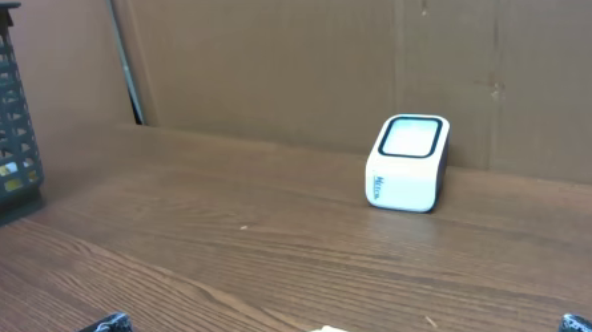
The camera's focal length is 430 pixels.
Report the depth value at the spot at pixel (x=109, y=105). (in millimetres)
Somewhere near 1121 millimetres.
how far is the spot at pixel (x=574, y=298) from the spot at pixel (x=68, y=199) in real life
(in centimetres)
Best guess: 68.6 centimetres.
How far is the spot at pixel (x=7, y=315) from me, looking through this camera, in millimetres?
The depth is 440 millimetres.
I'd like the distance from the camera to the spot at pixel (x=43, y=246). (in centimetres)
56.2 centimetres from the camera.
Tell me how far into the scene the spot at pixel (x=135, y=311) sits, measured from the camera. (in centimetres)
That's 41.7 centimetres.
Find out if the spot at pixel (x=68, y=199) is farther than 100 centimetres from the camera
no
